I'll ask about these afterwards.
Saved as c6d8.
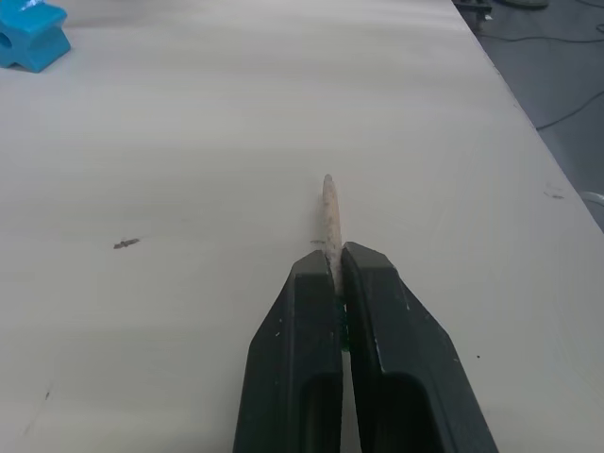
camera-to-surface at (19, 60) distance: 17.6 centimetres.
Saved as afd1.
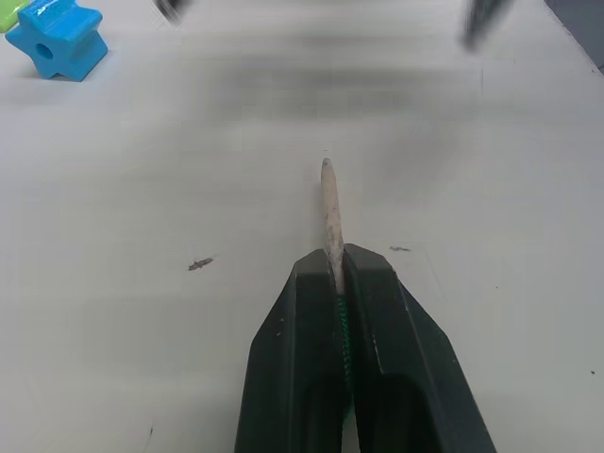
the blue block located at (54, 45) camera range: 16.2 centimetres.
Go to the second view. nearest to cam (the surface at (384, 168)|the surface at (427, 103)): The surface at (384, 168).
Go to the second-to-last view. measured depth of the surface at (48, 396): 8.8 centimetres.
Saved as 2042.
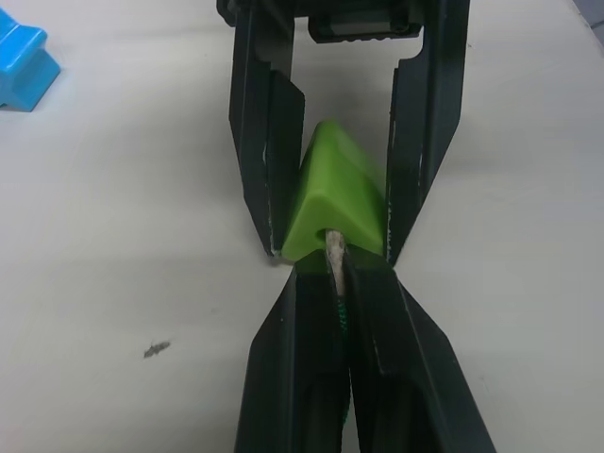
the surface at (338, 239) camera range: 9.8 centimetres.
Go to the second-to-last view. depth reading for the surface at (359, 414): 6.8 centimetres.
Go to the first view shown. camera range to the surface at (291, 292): 7.4 centimetres.
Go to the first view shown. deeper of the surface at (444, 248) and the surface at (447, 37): The surface at (447, 37).
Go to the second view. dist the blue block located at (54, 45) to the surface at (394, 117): 15.2 centimetres.
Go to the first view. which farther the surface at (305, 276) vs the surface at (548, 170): The surface at (548, 170).
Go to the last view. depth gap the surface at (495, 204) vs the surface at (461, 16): 2.8 centimetres.
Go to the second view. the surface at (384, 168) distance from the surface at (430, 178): 1.7 centimetres.
